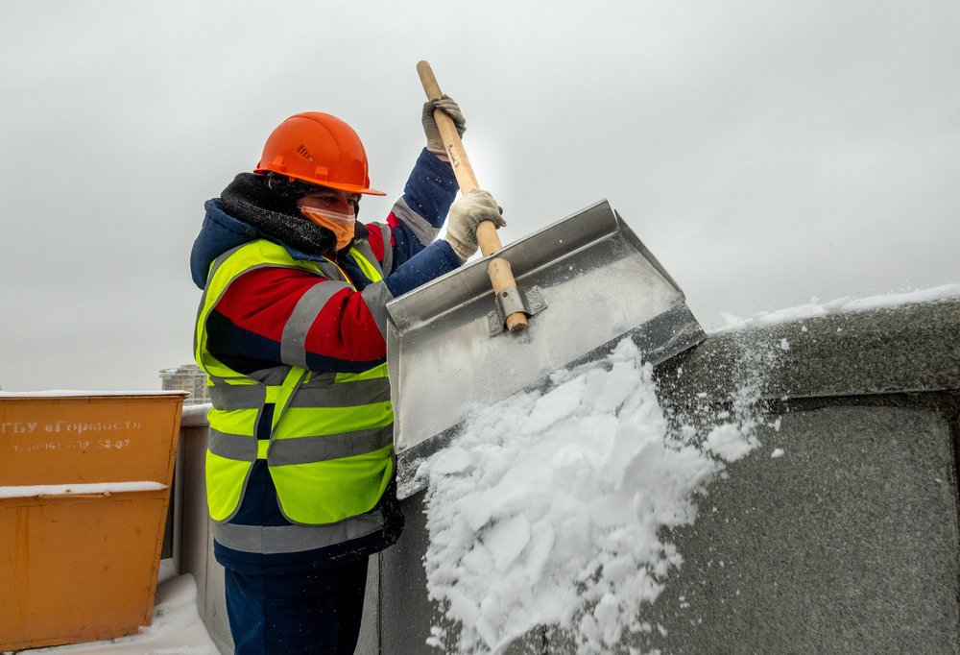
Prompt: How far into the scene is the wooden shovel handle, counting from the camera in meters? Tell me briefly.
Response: Depth: 1.72 meters.

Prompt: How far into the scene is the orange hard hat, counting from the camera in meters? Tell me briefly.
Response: Depth: 1.59 meters.

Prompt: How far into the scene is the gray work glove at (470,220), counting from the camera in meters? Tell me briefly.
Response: Depth: 1.50 meters.

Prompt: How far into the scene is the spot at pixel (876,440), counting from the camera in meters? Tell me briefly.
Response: Depth: 0.85 meters.

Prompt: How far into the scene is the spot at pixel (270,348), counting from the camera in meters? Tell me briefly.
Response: Depth: 1.34 meters.

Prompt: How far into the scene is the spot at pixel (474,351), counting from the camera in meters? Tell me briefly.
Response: Depth: 1.25 meters.

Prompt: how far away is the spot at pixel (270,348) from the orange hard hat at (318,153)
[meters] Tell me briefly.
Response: Somewhere around 0.49 meters.

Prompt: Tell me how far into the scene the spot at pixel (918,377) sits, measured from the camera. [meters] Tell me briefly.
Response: About 0.81 meters.

